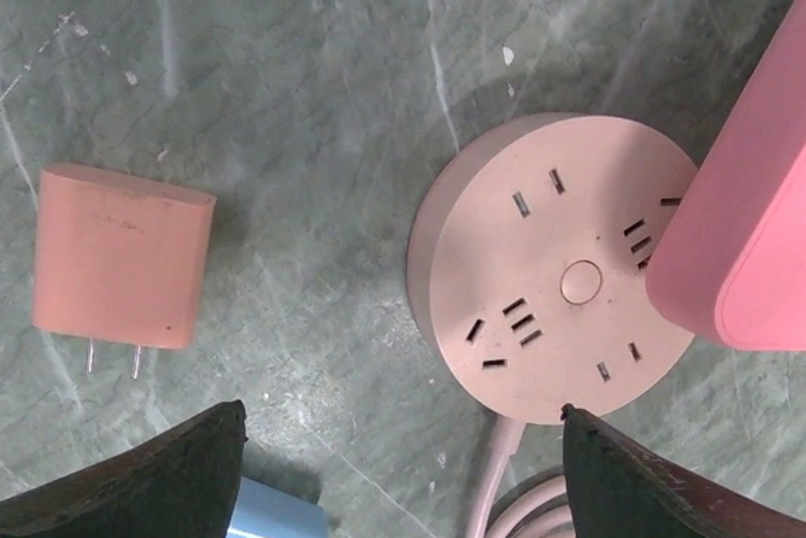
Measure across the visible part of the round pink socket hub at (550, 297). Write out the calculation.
Real span ≈ 9.9 cm
Edge pixels: (548, 422), (553, 114)
Span in pixels = √((553 - 548)² + (422 - 114)²) = 308 px
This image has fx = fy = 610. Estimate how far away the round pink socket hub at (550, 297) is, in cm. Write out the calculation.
Depth = focal length · real span / span in pixels = 610 · 9.9 / 308 = 19.6 cm
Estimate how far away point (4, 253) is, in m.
0.177
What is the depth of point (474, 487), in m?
0.249
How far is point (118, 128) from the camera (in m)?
0.173
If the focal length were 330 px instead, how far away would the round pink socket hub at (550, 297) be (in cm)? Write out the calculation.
Depth = focal length · real span / span in pixels = 330 · 9.9 / 308 = 10.6 cm
